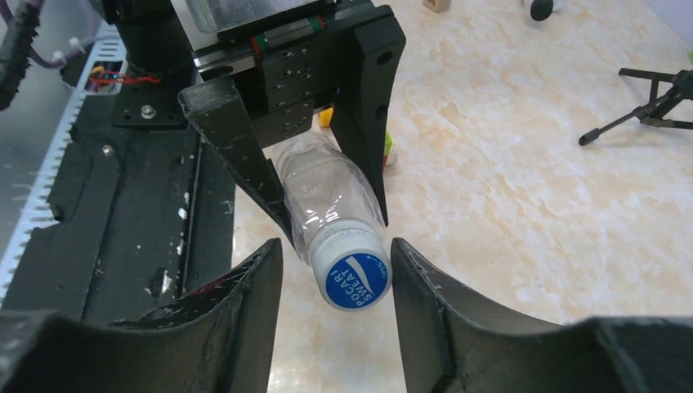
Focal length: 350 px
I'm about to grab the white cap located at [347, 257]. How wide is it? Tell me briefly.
The white cap located at [347, 257]: about 2.8 cm.

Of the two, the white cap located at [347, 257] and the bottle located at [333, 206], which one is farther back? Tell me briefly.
Looks like the bottle.

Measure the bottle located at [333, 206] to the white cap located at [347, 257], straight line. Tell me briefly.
Straight line: 4.0 cm.

